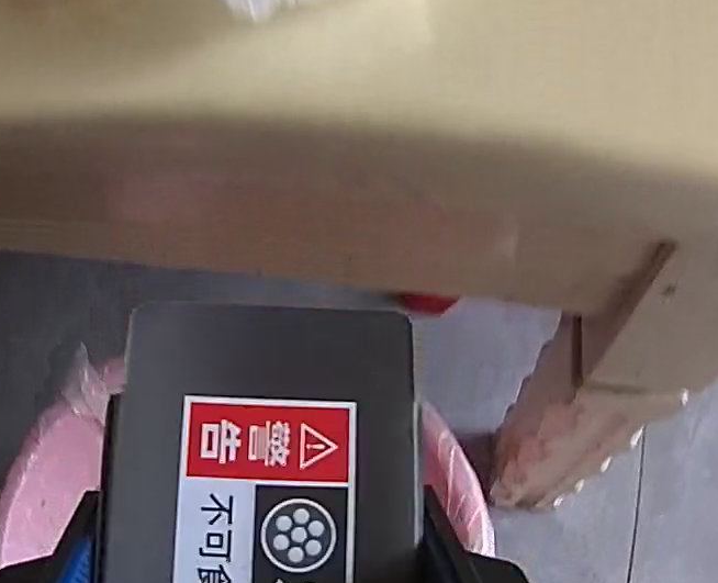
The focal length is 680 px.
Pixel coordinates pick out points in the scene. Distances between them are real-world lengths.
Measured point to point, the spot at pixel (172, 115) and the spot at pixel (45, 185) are 5.8 centimeters apart.
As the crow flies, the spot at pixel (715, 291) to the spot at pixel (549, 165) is 10.2 centimeters.
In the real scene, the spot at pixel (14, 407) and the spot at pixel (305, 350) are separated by 62.0 centimeters, point to point.
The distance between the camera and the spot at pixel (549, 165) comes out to 17.6 centimeters.
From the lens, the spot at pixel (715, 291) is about 22.8 centimeters away.
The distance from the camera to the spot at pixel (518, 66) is 18.6 centimeters.
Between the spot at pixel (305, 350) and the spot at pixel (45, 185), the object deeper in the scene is the spot at pixel (45, 185).
